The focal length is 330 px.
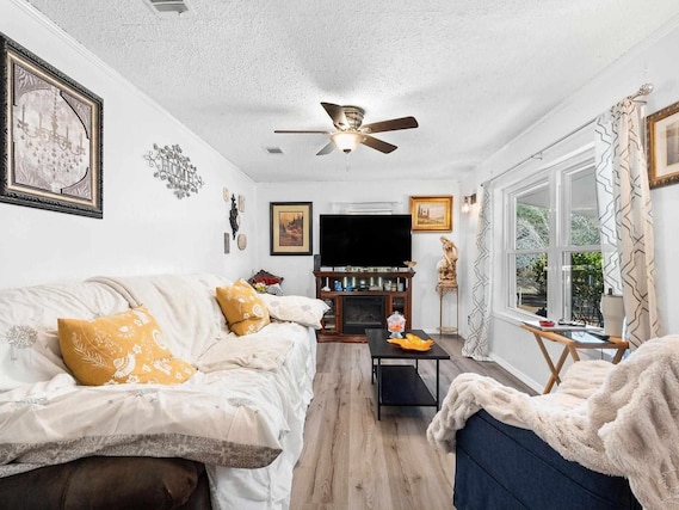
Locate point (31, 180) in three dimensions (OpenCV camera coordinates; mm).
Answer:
(-1471, -354, 1604)

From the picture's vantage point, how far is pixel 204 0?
60.1 inches

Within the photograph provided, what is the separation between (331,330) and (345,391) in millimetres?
1869

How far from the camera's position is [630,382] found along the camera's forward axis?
0.78 meters

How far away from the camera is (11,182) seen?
151cm

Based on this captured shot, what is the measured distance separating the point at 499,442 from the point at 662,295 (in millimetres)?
1370

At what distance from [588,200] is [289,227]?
3.76 metres

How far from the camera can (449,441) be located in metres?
1.39

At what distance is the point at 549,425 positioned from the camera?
3.04 feet

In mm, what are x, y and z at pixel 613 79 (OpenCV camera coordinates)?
(1709, -1092, 2040)

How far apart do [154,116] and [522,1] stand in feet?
8.17

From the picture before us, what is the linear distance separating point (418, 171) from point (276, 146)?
2029mm

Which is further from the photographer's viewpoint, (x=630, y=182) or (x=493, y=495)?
(x=630, y=182)

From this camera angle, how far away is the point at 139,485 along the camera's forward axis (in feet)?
2.71

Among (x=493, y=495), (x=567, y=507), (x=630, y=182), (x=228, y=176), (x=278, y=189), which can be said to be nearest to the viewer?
(x=567, y=507)

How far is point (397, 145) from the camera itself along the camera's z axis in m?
3.47

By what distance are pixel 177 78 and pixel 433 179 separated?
376 centimetres

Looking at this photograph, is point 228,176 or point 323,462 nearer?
point 323,462

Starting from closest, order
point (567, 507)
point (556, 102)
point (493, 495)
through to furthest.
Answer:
point (567, 507) < point (493, 495) < point (556, 102)

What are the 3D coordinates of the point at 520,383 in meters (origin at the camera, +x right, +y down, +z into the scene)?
(1.69, 1.20, 3.06)

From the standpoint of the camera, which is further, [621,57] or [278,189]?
[278,189]

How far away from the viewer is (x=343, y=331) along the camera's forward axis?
4660mm

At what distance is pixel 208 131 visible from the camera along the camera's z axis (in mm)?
3121
